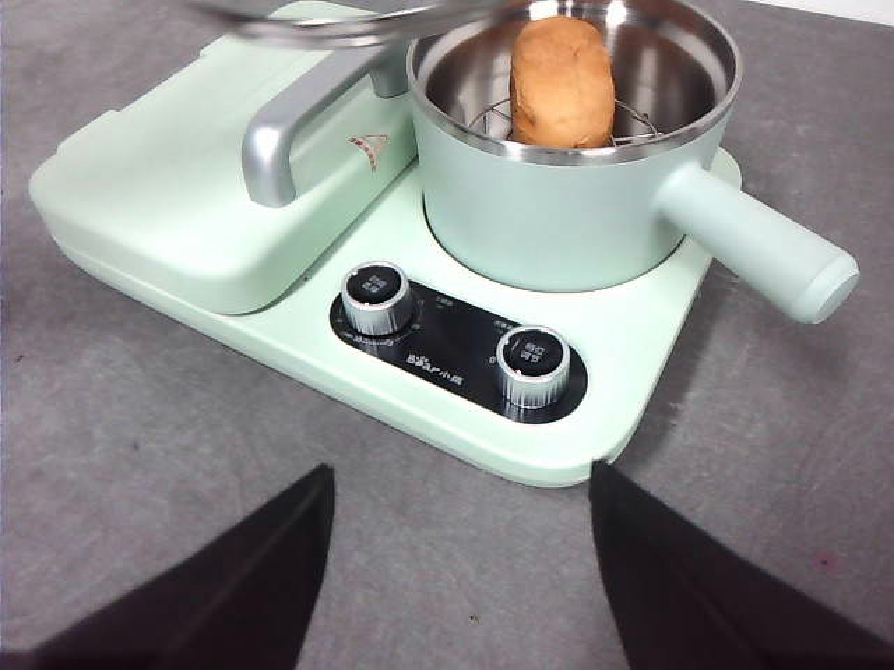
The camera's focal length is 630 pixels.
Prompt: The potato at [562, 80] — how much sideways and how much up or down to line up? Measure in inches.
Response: 2.0 inches to the right / 3.0 inches up.

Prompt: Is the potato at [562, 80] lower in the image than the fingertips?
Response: No.

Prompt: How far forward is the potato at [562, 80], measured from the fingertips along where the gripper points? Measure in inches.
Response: 8.8 inches.

